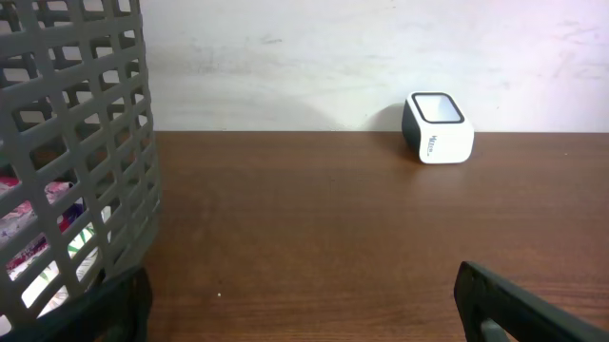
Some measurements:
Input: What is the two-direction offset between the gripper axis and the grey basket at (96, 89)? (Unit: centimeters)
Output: left: 14.0 cm; up: 3.2 cm
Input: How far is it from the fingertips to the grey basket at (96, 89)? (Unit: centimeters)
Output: 20.0 cm
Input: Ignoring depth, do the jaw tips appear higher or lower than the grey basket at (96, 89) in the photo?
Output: lower
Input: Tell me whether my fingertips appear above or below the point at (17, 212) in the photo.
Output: below
